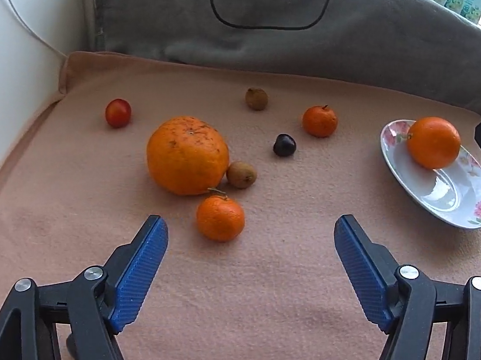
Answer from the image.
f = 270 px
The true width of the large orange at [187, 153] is 6.9 centimetres.
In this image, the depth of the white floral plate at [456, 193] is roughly 26.4 centimetres.
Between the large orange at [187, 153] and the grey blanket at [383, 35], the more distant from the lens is the grey blanket.
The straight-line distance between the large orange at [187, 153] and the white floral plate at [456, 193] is 32.0 centimetres.
